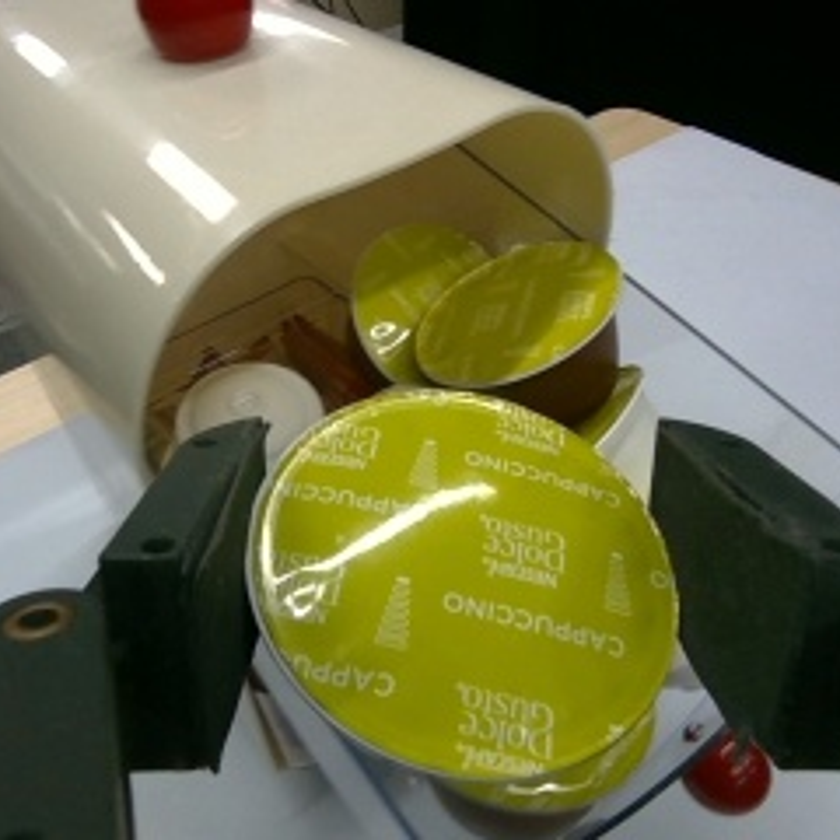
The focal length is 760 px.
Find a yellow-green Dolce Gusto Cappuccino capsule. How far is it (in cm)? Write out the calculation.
Location: (463, 593)
Endpoints: (250, 584), (670, 584)
Apparent span = 670 − 250 = 420 px
Actual span ≈ 5.1 cm
Depth = focal length × actual span ÷ apparent span = 760 × 5.1 ÷ 420 = 9.2 cm
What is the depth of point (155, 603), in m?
0.070
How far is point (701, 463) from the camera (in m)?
0.090
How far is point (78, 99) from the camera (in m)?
0.167
